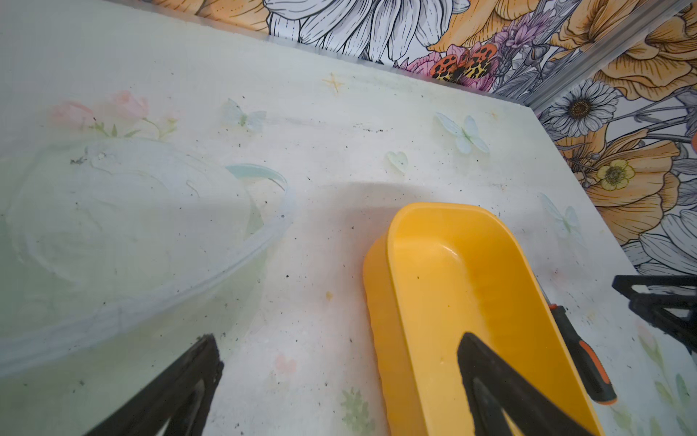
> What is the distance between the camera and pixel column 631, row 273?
approximately 474 millimetres
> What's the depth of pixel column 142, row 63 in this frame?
approximately 238 millimetres
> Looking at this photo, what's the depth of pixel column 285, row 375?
approximately 177 millimetres
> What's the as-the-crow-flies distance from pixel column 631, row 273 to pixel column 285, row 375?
approximately 674 millimetres
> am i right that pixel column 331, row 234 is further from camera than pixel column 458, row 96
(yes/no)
no
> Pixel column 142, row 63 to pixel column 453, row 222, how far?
approximately 347 millimetres
